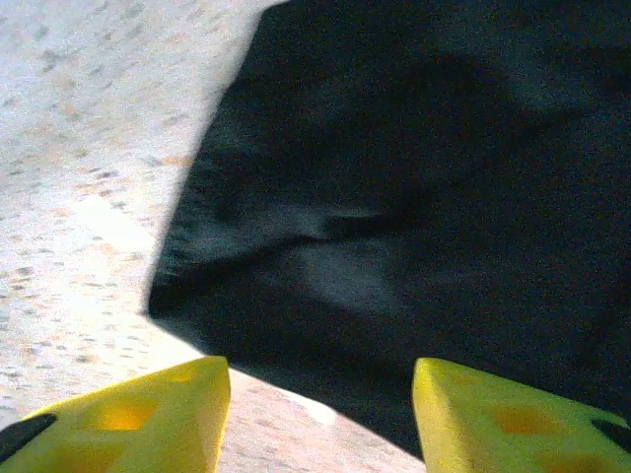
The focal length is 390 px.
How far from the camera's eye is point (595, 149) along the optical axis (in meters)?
0.131

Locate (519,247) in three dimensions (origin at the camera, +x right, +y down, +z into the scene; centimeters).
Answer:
(7.4, 0.4, 13.9)

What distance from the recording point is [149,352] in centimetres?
13.9

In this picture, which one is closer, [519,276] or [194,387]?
[194,387]

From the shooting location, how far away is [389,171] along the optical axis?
124mm

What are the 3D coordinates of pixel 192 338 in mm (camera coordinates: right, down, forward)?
(-44, 37, 137)

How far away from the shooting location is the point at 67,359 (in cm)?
13.5

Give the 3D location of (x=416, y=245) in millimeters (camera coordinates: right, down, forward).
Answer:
(35, 3, 133)

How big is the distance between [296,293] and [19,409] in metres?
0.110

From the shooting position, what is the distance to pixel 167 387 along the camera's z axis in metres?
0.073

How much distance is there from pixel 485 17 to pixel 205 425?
0.132 metres

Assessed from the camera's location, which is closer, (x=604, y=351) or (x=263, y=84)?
(x=263, y=84)

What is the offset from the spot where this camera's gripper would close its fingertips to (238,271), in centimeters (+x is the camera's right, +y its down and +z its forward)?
(-2.7, -2.2, 3.7)

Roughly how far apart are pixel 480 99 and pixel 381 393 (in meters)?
0.116

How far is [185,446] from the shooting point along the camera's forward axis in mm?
66

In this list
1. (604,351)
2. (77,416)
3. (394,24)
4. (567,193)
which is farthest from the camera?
(604,351)

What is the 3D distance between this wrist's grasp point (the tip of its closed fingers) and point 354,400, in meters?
0.073

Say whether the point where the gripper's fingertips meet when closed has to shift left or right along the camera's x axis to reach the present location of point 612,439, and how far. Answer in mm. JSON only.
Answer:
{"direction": "right", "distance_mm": 44}

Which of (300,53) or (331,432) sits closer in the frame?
(300,53)

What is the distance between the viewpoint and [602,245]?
0.466 feet

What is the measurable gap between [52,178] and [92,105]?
0.084ft

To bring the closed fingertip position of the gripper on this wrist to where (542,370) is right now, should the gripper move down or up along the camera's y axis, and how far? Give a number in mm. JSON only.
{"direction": "down", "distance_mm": 23}

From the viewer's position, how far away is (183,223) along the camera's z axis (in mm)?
124

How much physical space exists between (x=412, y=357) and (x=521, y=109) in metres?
0.097

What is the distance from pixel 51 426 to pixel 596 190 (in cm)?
16.8

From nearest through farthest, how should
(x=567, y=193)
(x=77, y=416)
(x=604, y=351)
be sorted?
(x=77, y=416) < (x=567, y=193) < (x=604, y=351)

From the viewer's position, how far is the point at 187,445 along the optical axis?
0.220 ft
